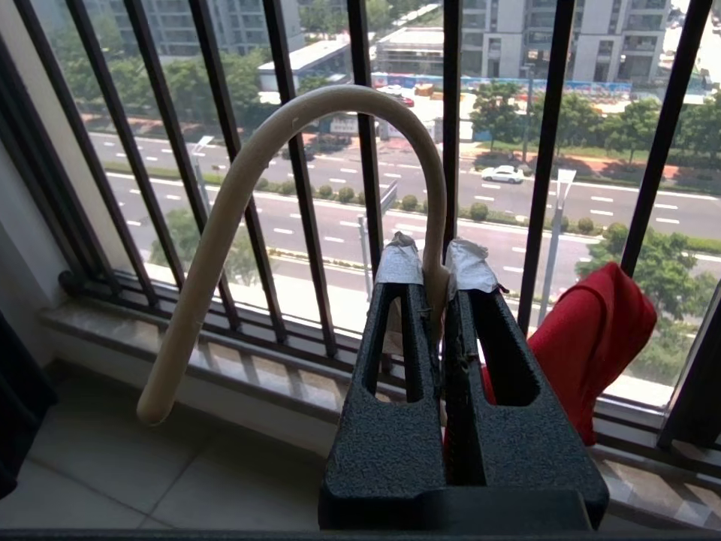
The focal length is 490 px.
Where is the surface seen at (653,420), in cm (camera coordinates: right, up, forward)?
(40.6, -20.7, 65.8)

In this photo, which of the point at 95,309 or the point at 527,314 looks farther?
the point at 95,309

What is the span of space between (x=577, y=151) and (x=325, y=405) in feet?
1.850

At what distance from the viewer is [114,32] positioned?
760 mm

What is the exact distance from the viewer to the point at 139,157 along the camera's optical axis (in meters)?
0.882

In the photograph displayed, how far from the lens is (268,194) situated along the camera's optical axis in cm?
79.0

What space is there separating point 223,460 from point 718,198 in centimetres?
96.4

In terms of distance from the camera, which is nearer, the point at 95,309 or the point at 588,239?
the point at 588,239

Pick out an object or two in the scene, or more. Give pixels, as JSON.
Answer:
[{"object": "hanger", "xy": [227, 207]}]

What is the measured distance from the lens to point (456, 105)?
555mm

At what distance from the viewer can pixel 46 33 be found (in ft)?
2.758

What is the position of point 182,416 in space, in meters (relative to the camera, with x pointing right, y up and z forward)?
(-0.393, -0.326, 1.128)

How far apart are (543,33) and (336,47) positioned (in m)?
0.240

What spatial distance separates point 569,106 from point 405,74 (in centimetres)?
19.0

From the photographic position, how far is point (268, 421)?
97.8 centimetres

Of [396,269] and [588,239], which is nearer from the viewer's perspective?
[396,269]

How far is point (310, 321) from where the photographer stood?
931 millimetres

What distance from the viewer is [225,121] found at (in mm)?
718
